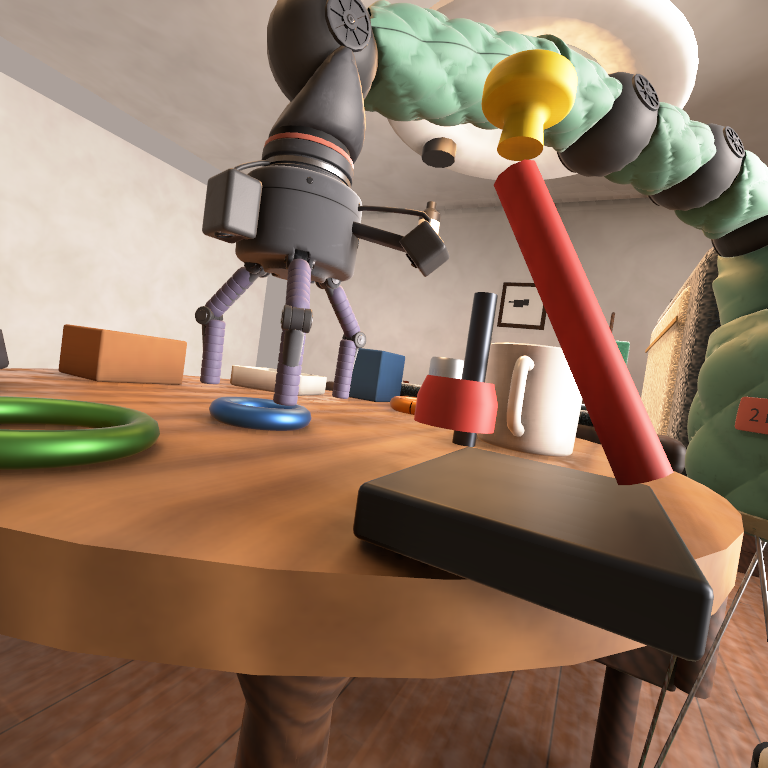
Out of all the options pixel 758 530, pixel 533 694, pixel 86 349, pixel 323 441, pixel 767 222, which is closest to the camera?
pixel 323 441

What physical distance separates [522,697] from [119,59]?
4042mm

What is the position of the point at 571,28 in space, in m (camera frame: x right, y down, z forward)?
(0.484, -0.917, 1.064)

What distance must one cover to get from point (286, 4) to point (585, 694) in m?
1.69

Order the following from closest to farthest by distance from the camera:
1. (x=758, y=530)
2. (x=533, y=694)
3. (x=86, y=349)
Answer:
(x=86, y=349), (x=758, y=530), (x=533, y=694)

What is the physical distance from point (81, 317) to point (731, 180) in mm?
4595

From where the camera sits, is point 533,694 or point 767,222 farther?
point 533,694

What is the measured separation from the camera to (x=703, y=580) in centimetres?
9.0

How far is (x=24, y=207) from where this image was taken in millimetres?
3320

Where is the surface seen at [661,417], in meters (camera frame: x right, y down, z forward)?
(0.677, 0.082, 1.005)

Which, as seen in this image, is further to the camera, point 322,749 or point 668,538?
point 322,749

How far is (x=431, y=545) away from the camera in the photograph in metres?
0.12

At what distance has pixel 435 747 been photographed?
1.00m

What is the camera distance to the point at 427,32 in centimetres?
29.8

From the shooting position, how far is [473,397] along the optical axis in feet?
0.37

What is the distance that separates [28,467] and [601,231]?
4338mm

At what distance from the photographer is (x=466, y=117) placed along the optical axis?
0.36 metres

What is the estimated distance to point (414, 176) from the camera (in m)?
3.76

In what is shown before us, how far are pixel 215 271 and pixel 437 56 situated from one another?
17.149 ft

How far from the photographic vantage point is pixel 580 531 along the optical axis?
111mm

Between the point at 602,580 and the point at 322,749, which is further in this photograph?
the point at 322,749

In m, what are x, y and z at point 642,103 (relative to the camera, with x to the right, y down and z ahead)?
(0.263, -0.286, 0.420)

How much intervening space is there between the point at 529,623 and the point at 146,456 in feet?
0.55
